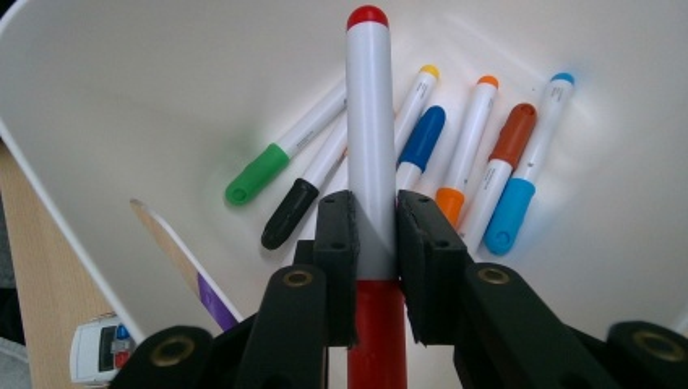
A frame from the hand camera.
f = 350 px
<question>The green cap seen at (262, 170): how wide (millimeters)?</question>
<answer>16 mm.</answer>
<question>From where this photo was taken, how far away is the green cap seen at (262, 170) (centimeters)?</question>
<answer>22.7 cm.</answer>
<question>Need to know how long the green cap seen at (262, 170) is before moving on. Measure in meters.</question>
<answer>0.046 m.</answer>
